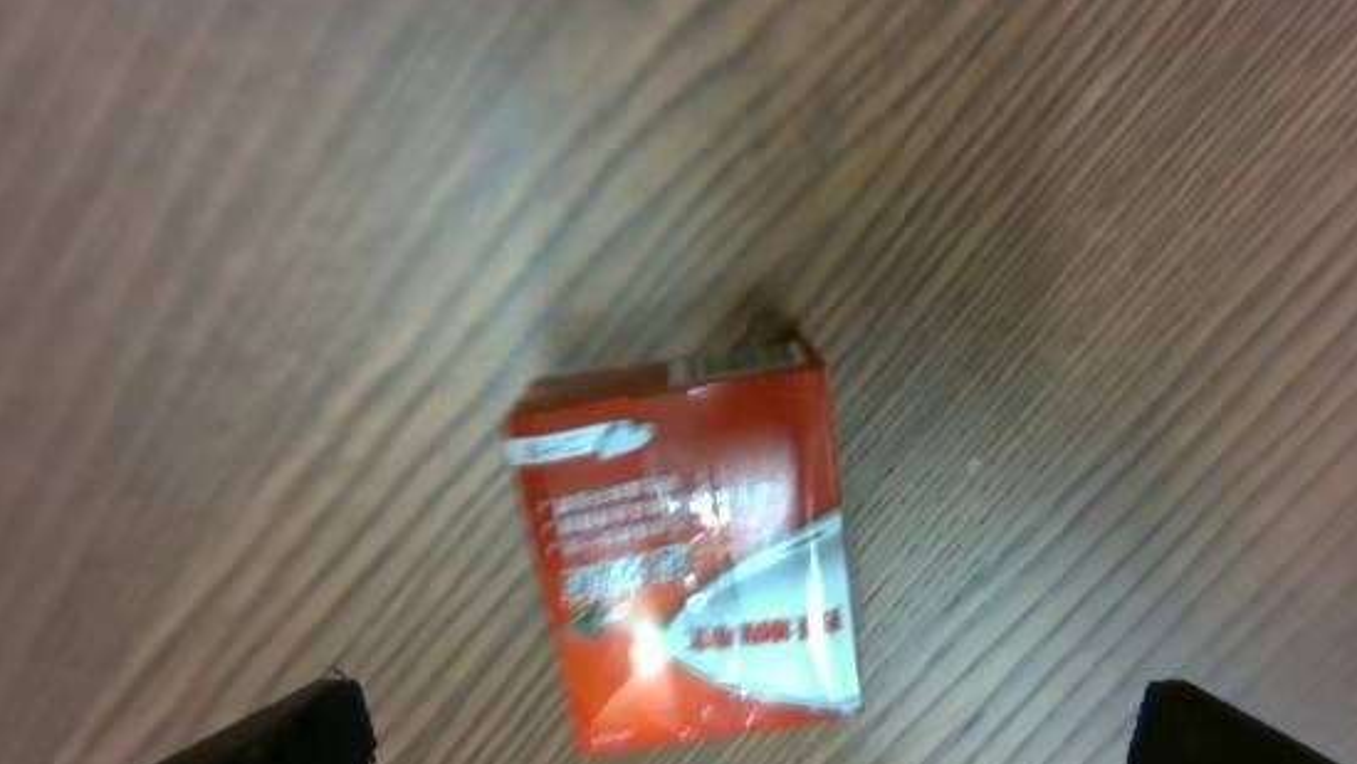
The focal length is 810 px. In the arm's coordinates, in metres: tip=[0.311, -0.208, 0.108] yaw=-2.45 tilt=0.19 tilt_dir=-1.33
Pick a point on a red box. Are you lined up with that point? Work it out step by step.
Red box: pixel (673, 456)
Going straight down, the gripper lands at: (709, 488)
Offset right in the picture ≈ -0.008 m
Offset up in the picture ≈ 0.006 m
Picture right, in the arm's axes = (cos(yaw), sin(yaw)) = (cos(-2.45), sin(-2.45)) = (-0.770, -0.638)
Picture up, in the arm's axes = (-sin(yaw), cos(yaw)) = (0.638, -0.770)
Move = offset right * picture right + offset up * picture up = -0.008 * (-0.770, -0.638) + 0.006 * (0.638, -0.770) = (0.010, 0.000) m
New position = tip + move = (0.311, -0.208) + (0.010, 0.000) = (0.321, -0.208) m
Distance to move = sqrt(0.010^2 + 0.000^2) = 0.010 m
Lined up (within 0.02 m)? 0.010 < 0.02, so yes
